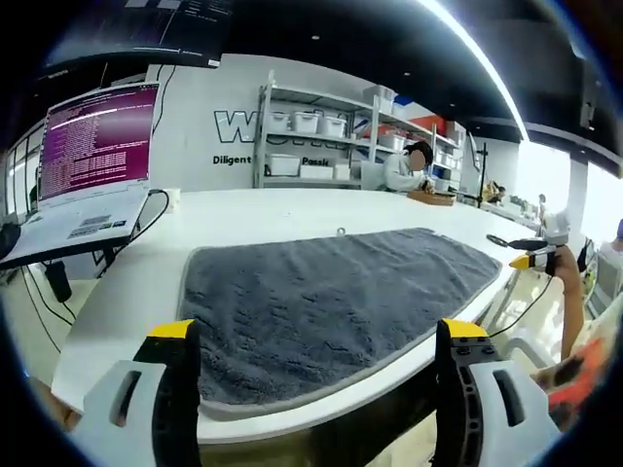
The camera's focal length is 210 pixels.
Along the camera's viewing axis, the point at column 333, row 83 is 2.61 m out.
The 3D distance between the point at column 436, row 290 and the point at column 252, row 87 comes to 3.00 m.
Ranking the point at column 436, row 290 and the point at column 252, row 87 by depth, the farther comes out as the point at column 252, row 87.
